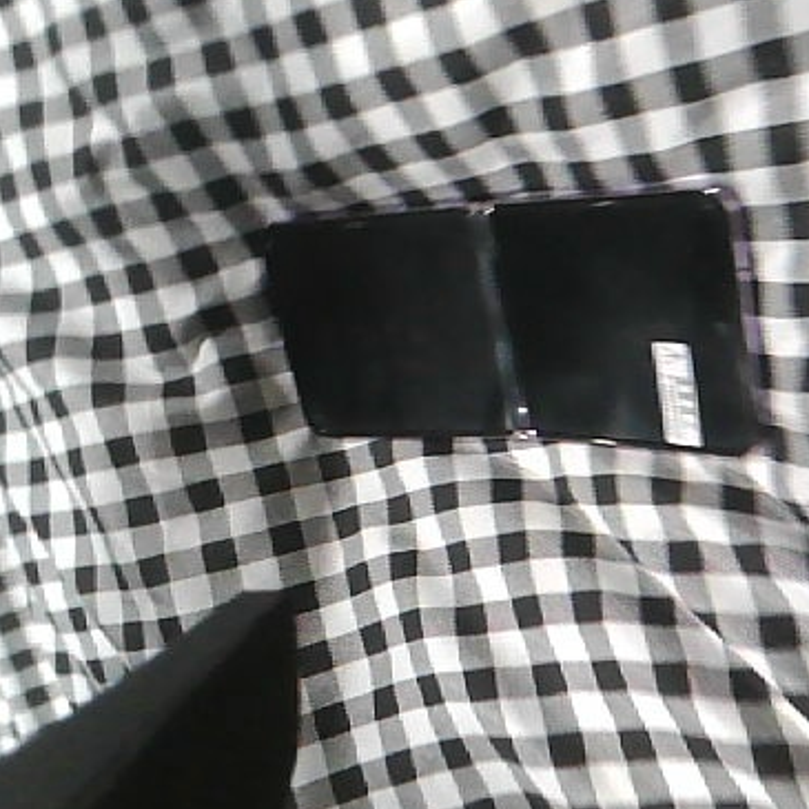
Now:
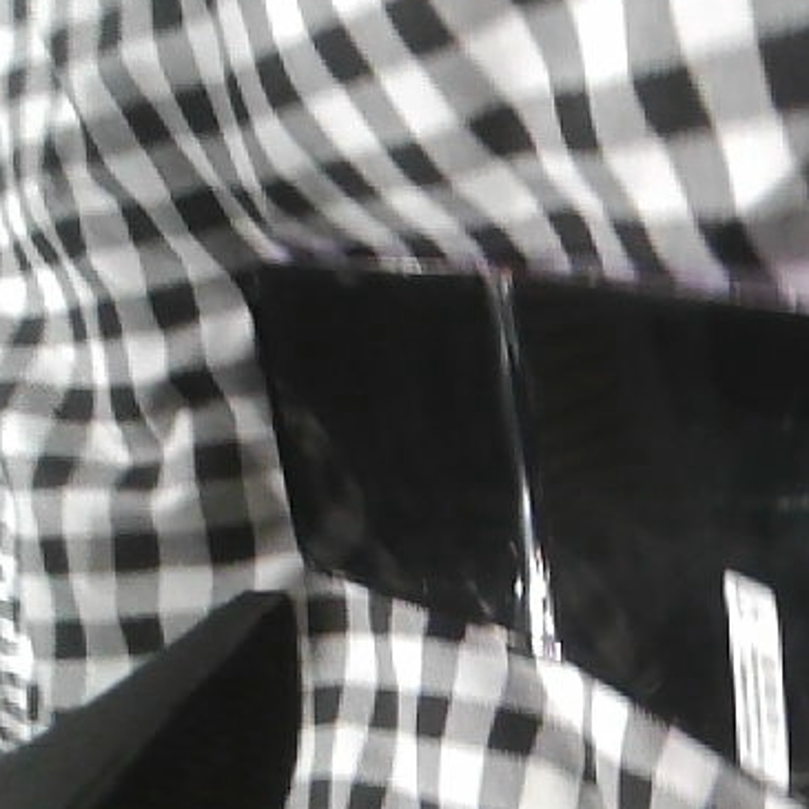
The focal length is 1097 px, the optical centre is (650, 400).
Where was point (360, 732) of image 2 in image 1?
[383, 527]
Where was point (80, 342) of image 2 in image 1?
[107, 301]
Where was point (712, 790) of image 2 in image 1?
[653, 464]
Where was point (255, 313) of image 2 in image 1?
[267, 260]
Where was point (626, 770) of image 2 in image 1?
[595, 475]
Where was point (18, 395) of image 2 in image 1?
[57, 345]
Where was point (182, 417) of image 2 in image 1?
[207, 343]
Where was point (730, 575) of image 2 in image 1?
[655, 344]
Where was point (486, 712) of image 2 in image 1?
[484, 484]
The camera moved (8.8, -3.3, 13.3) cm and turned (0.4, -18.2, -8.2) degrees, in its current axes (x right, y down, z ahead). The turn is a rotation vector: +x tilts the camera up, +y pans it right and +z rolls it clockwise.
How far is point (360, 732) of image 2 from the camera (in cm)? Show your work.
Same point in image 1: (383, 527)
Lens distortion: small
Corrected for the turn = (383, 527) rotated by (-0.4, 18.2, 8.2) degrees = (720, 517)
Parallax in x = 720 - 360 = 360 px
Pixels from centre = 720 - 650 = 70 px
Depth = (focal length * move right - pixels from centre * move ahead) / parallax = (1097 * 8.8 - 70 * 13.3) / 360 = (9653.6 - 931) / 360 = 8722.6 / 360 = 24.2 cm
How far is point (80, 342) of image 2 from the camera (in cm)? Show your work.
Same point in image 1: (107, 301)
Lens distortion: small
Corrected for the turn = (107, 301) rotated by (-0.4, 18.2, 8.2) degrees = (509, 272)
Parallax in x = 509 - 80 = 429 px
Pixels from centre = 509 - 650 = -141 px
Depth = (focal length * move right - pixels from centre * move ahead) / parallax = (1097 * 8.8 - (-141) * 13.3) / 429 = (9653.6 - (-1875.3)) / 429 = 11528.9 / 429 = 26.9 cm
